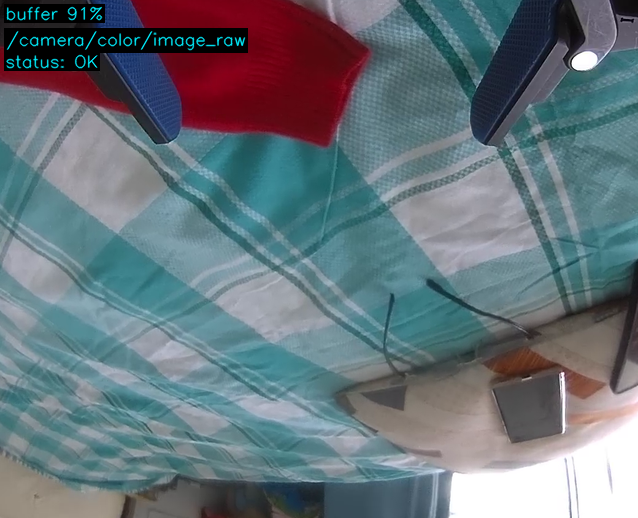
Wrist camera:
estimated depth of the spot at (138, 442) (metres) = 0.899
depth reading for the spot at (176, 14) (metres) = 0.143
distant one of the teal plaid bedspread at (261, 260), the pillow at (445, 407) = pillow
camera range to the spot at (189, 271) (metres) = 0.282
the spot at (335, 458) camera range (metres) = 0.666
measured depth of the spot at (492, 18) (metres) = 0.129
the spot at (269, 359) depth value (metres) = 0.377
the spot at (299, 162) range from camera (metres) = 0.207
